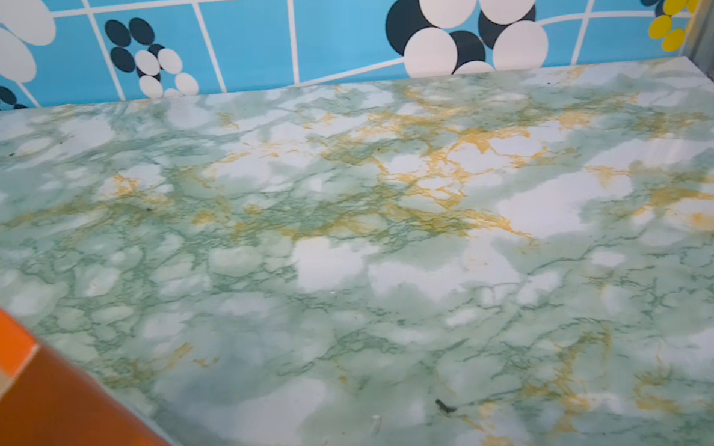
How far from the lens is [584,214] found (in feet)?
0.780

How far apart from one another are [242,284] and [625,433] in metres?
0.204

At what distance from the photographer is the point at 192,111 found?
40.7 cm

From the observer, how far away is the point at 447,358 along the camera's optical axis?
0.619ft

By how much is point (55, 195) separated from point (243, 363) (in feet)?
0.785

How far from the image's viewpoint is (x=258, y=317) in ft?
0.737

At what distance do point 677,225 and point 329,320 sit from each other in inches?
8.16

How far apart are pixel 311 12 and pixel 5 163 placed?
303 millimetres

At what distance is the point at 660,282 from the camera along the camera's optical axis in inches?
7.75

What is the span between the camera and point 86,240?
0.294 metres

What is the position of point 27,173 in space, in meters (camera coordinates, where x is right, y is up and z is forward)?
(-0.275, 0.038, 0.370)

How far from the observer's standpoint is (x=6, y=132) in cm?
42.8

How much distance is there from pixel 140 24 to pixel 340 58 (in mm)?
205

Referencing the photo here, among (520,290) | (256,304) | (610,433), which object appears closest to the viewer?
(610,433)

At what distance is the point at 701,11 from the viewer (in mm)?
358

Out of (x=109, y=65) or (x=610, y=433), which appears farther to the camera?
(x=109, y=65)

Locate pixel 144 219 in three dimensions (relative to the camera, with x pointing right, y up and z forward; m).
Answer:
(-0.149, 0.002, 0.302)

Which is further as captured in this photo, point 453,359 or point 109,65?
point 109,65

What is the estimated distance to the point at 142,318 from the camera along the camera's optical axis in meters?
0.237

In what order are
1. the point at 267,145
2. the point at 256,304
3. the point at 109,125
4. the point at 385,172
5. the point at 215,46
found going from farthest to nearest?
the point at 215,46 > the point at 109,125 > the point at 267,145 > the point at 385,172 > the point at 256,304

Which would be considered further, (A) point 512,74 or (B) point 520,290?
(A) point 512,74

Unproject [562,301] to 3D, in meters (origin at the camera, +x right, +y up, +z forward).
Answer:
(0.108, -0.039, 0.199)

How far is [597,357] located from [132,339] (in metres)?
0.239
